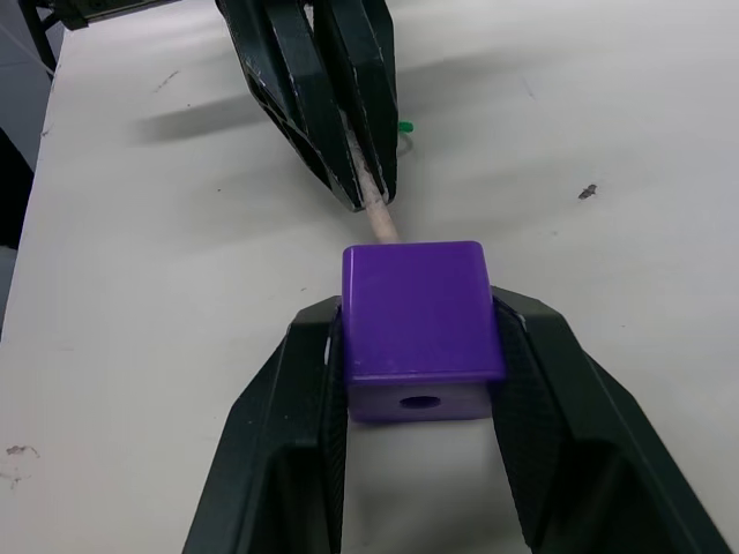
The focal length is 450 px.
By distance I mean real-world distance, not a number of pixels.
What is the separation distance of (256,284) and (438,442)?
6.1 cm

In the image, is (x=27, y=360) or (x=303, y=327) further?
(x=27, y=360)

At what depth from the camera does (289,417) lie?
0.203 feet

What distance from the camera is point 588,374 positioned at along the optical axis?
0.215 feet

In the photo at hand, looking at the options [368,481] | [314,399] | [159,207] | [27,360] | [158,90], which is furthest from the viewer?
[158,90]

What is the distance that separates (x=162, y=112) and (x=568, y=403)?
167 millimetres

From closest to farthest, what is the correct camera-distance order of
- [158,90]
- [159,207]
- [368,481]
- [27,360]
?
[368,481] < [27,360] < [159,207] < [158,90]

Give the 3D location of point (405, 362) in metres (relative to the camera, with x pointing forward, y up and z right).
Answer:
(0.077, -0.015, 0.006)

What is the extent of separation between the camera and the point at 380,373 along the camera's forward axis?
7.7 cm

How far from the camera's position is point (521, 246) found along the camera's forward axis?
0.406ft

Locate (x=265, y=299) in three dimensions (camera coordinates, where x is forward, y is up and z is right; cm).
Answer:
(11.8, -0.7, -2.7)

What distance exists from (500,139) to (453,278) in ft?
0.266

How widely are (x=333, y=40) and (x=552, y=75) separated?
9.6cm

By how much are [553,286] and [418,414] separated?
5.1 cm

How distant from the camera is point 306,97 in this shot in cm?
10.1

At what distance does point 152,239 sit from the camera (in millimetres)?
133

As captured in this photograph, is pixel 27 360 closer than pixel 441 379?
No

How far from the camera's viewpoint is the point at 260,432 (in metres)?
0.061

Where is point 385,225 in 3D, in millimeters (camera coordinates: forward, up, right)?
(108, 11, 4)

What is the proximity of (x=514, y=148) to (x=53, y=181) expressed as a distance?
6.00 inches

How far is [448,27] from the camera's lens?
18.7 centimetres

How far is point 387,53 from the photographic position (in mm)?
109

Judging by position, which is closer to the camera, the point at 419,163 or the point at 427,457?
the point at 427,457
